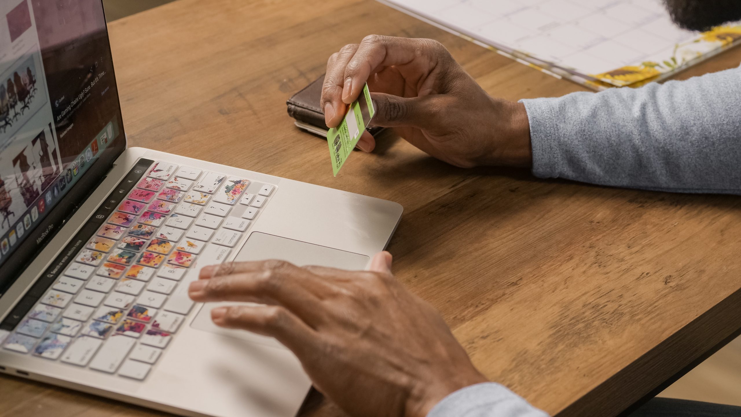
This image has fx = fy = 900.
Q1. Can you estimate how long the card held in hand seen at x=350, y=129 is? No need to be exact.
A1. Around 3 in.

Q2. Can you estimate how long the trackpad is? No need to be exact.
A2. Around 6 in.

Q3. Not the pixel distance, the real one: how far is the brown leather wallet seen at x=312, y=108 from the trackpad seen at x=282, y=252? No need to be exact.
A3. Around 8 in.

